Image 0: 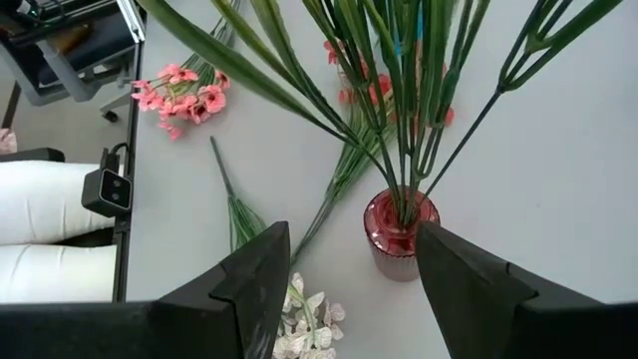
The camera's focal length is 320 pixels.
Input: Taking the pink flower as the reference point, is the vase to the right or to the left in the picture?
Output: right
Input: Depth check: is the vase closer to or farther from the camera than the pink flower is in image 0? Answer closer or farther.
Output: closer
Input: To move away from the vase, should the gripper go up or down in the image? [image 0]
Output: up
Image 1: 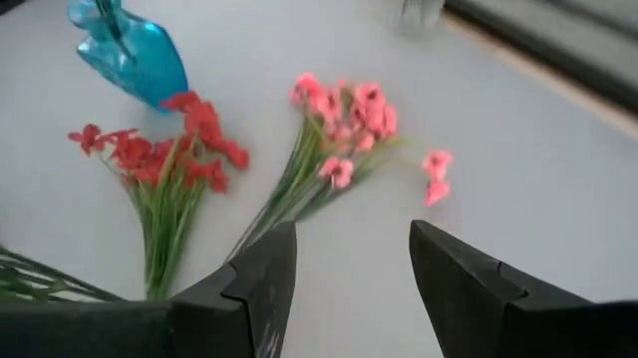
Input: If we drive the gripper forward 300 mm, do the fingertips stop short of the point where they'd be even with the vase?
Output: no
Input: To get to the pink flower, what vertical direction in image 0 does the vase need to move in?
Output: up
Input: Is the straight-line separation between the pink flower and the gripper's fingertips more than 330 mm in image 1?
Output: no
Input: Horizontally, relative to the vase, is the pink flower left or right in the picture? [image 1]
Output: right
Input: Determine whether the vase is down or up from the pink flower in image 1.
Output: up
